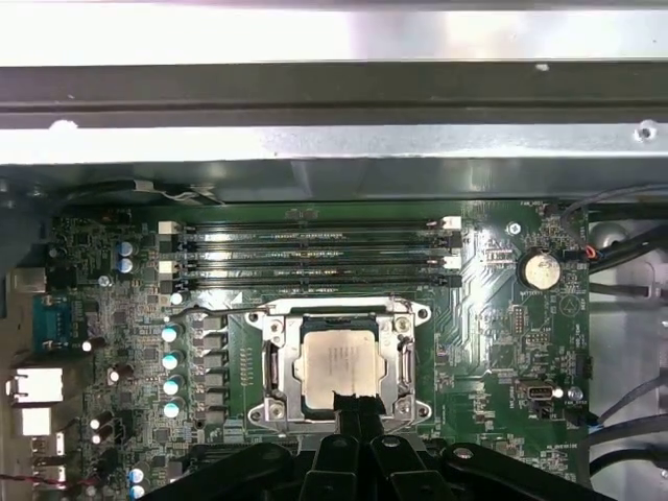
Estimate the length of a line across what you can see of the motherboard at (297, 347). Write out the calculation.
Actual size ≈ 30.8 cm
Edge pixels: (28, 356), (588, 338)
Size in the image = √((588 - 28)² + (356 - 338)²) = 560 px
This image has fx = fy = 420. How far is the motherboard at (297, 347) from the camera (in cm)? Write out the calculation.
Distance from the camera = focal length × actual size / size in the image = 420 × 30.8 / 560 = 23.1 cm
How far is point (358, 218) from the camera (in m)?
0.23
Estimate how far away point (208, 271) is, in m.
0.23
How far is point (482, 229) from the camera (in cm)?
23.3
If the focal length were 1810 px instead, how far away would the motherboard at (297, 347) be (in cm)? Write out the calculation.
Distance from the camera = focal length × actual size / size in the image = 1810 × 30.8 / 560 = 99.5 cm
